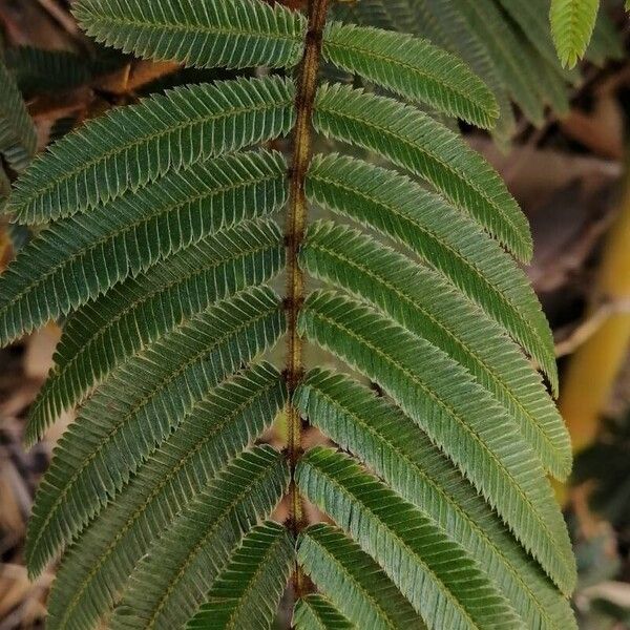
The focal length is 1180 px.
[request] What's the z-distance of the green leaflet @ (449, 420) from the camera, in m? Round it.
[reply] 0.16
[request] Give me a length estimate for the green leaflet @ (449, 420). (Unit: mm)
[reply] 52
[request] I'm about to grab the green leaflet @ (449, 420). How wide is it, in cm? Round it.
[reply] 1
